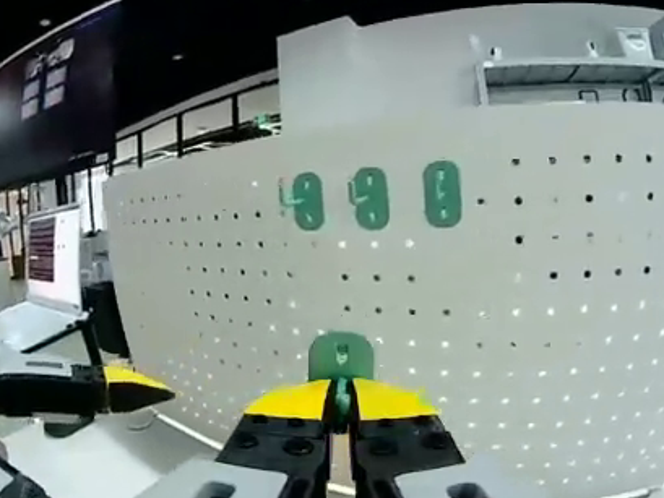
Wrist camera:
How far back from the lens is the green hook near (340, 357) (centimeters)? 12.8 cm.
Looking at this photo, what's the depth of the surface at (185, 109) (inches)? 159.1 in.
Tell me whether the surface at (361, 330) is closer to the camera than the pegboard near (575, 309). Nope.
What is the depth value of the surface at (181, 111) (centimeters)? 409.6 cm.
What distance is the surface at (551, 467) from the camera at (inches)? 8.5 in.
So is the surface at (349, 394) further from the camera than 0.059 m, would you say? Yep.
